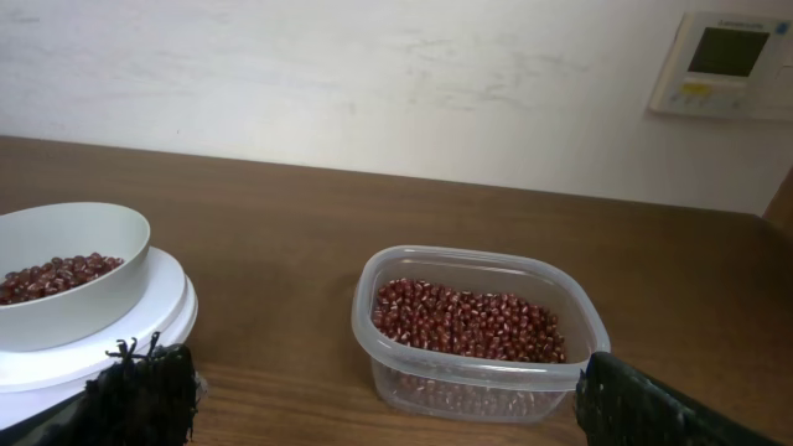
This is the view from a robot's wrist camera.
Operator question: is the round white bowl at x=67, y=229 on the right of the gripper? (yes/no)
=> No.
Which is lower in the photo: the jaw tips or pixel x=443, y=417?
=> Pixel x=443, y=417.
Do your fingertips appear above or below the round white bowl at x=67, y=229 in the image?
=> Below.
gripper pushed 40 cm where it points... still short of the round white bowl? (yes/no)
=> No.
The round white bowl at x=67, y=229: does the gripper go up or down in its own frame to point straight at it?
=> Down.
